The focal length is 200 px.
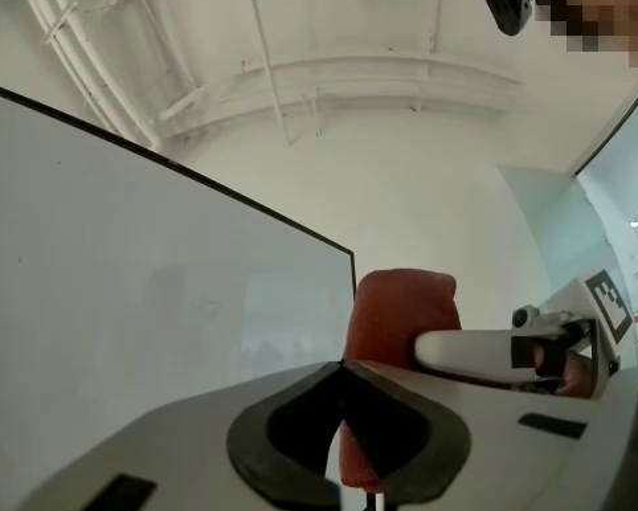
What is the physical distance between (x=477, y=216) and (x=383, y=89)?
1.326 m

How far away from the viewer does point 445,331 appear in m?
0.111

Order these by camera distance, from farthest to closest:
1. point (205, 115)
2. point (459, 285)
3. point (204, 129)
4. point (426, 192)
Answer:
point (204, 129)
point (205, 115)
point (426, 192)
point (459, 285)

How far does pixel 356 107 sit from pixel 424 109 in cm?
68.7

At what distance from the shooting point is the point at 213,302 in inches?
13.23

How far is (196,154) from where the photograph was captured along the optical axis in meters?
1.760

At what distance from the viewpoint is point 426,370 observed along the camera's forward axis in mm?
110

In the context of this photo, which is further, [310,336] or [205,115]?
[205,115]

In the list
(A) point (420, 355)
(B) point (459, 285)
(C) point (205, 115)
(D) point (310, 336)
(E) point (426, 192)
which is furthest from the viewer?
(C) point (205, 115)

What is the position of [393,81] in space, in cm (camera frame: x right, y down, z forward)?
(60.1, -149.0, 133.4)

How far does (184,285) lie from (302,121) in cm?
190.7

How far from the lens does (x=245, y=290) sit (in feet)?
1.274

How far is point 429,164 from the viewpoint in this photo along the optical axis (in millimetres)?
1279

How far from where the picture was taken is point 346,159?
1392 mm

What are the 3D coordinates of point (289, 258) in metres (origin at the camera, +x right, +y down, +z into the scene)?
(-0.074, 0.008, 0.498)

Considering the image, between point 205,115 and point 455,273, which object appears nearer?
point 455,273

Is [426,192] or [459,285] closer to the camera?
[459,285]

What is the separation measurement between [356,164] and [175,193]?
1267 millimetres

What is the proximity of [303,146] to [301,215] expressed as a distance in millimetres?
690

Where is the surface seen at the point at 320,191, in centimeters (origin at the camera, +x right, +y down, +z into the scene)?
(1.0, -42.4, 129.6)

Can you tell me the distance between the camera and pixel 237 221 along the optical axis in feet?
1.404

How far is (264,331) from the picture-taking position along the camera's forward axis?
385 mm

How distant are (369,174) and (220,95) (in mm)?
1644
